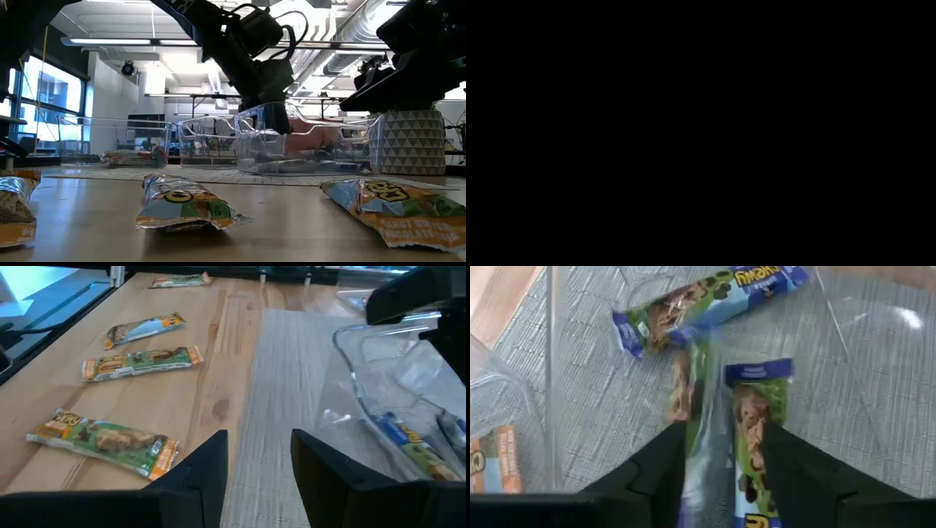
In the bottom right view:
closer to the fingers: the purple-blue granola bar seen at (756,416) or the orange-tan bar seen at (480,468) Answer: The purple-blue granola bar.
